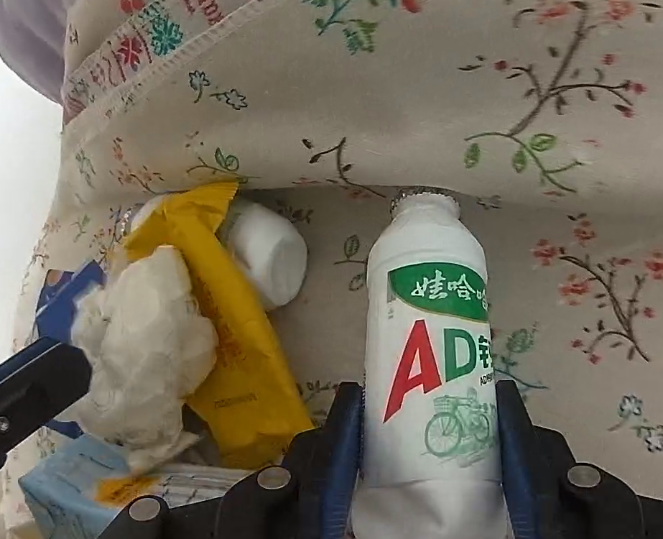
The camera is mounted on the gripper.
Prompt: does point (495, 172) sit closer to the lens than point (590, 232) does
(yes/no)
Response: yes

Prompt: is the camera less than 20 cm away from point (643, 429)
(yes/no)
Response: yes

Prompt: What is the depth value of point (635, 179)?
Response: 10.8 cm

Prompt: how much farther is point (174, 432) compared to point (422, 129)
Response: 2.8 cm

Prompt: Estimate the distance from the camera to point (170, 440).
Response: 15.8 cm

Prompt: Between point (174, 432) and point (643, 429), how far is it?
Response: 17.4 cm

